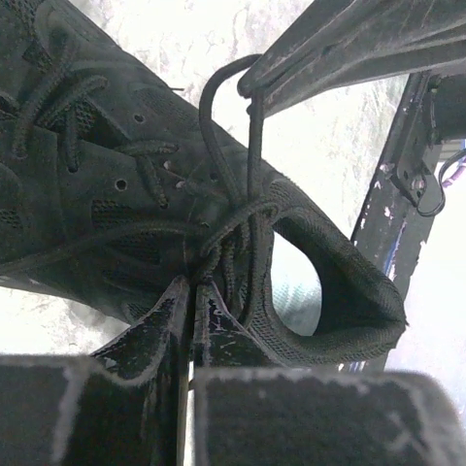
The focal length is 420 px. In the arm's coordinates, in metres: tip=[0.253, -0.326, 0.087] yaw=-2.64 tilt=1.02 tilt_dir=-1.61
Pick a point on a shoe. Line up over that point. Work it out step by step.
Shoe: pixel (4, 145)
Where the gripper would land: (196, 284)
Gap right in the image ≈ -0.060 m
Gap up in the image ≈ 0.045 m
Image right, in the arm's axes = (cos(yaw), sin(yaw)) = (cos(-2.64), sin(-2.64)) = (-0.877, -0.481)
Image up, in the arm's axes = (-sin(yaw), cos(yaw)) = (0.481, -0.877)
Move = gap right × image right + gap up × image up = -0.060 × (-0.877, -0.481) + 0.045 × (0.481, -0.877) = (0.074, -0.011) m
New position = tip + move = (0.253, -0.326) + (0.074, -0.011) = (0.327, -0.337) m
Distance to move = √(0.074² + (-0.011)²) = 0.075 m
Lined up before moving (within 0.02 m)? 0.075 ≥ 0.02, so no
